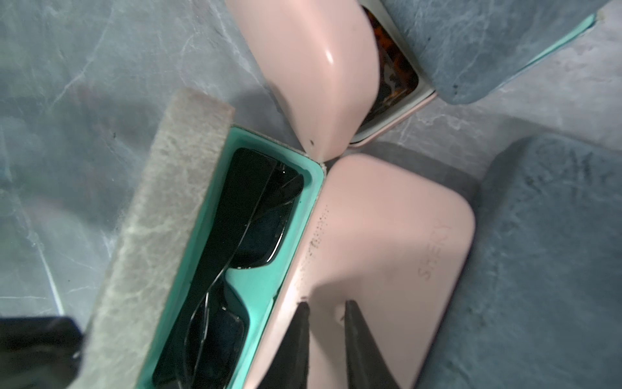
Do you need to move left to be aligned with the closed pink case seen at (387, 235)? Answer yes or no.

No.

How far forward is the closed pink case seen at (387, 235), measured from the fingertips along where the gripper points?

0.5 in.

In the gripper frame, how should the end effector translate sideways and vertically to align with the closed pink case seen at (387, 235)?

Right by 1.1 in, up by 1.2 in.

